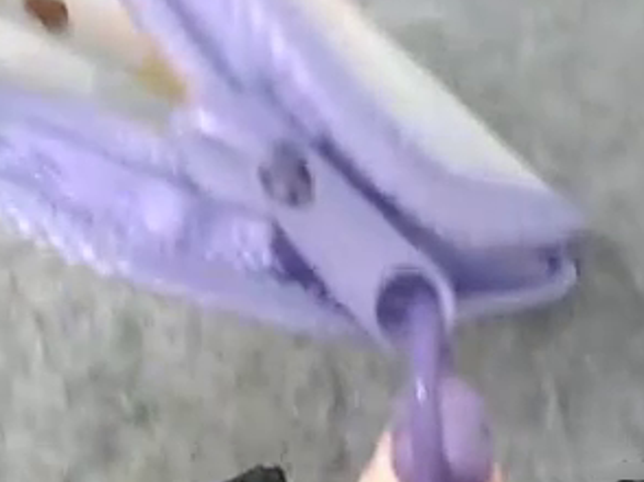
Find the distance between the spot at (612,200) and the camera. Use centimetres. 26.2 cm
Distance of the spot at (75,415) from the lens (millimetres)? 256 mm
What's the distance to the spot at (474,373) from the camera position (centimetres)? 24.1 cm
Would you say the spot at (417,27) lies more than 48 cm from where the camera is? no
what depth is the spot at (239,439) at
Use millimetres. 243 mm
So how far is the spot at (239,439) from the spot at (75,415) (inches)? 1.8 in
